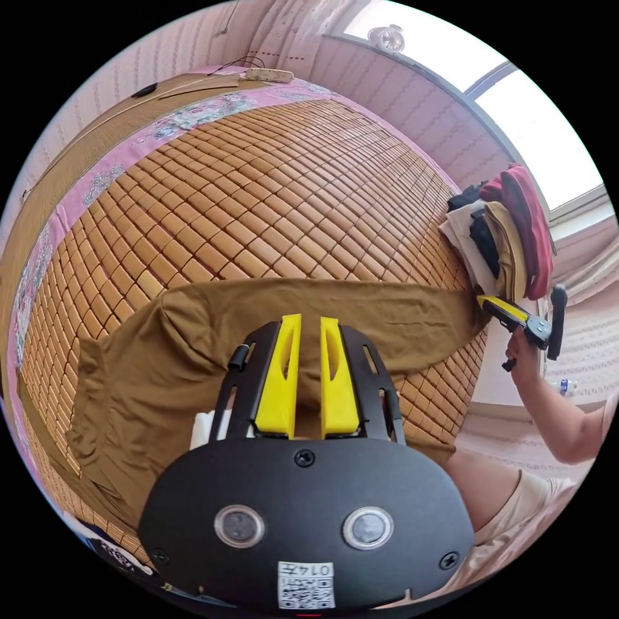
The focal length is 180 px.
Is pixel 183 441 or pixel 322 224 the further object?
pixel 322 224

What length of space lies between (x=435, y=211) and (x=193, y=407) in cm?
76.9

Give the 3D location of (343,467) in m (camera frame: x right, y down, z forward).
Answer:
(0.009, 0.045, 0.043)

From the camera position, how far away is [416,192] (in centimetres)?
43.8

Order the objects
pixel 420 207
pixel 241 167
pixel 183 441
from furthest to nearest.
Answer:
pixel 420 207, pixel 241 167, pixel 183 441

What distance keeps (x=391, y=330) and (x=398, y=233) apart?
0.229 meters

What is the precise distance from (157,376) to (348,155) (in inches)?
25.19

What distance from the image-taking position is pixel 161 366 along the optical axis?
19.3 cm

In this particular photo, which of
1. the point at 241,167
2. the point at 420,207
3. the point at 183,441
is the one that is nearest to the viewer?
the point at 183,441

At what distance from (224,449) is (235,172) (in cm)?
41.6

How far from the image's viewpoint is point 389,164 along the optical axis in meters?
0.431

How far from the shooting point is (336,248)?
0.998 ft

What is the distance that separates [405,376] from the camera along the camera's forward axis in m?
0.302

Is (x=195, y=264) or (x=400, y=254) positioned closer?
(x=195, y=264)

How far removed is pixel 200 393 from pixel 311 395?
0.503ft

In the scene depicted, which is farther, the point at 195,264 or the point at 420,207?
the point at 420,207

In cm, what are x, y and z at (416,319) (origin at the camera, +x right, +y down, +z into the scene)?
(20.3, 0.7, 32.4)

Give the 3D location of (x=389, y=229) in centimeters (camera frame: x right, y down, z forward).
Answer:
(16.9, -19.2, 35.6)

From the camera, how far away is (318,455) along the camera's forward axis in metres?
0.046

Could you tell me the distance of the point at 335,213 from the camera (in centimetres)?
32.0

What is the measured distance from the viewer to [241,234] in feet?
0.849

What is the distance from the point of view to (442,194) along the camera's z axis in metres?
0.512

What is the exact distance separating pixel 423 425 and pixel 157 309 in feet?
1.699
